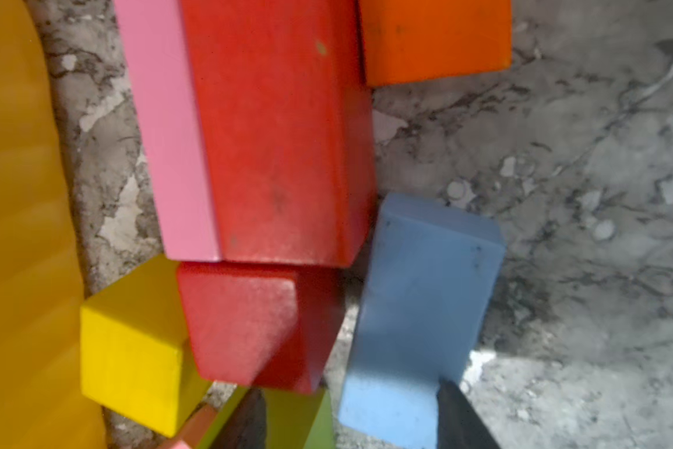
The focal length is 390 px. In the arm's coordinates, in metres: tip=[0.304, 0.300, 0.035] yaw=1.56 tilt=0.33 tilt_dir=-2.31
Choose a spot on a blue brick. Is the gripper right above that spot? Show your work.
Blue brick: at (419, 308)
Spot straight below the gripper: (362, 388)
Gap right in the image: about 0.014 m
Gap up in the image: about 0.025 m
Image right, in the arm's axes = (cos(yaw), sin(yaw)) = (cos(1.56), sin(1.56)) = (0.011, 1.000)
Image up, in the arm's axes = (-sin(yaw), cos(yaw)) = (-1.000, 0.011)
Move = gap right * image right + gap up * image up = 0.014 * (0.011, 1.000) + 0.025 * (-1.000, 0.011) = (-0.025, 0.014) m
Goal = tip + move = (0.304, 0.300) + (-0.025, 0.014) = (0.279, 0.314) m
Length of the move = sqrt((-0.025)^2 + 0.014^2) = 0.029 m
Lined up (within 0.02 m)? 0.029 >= 0.02, so no
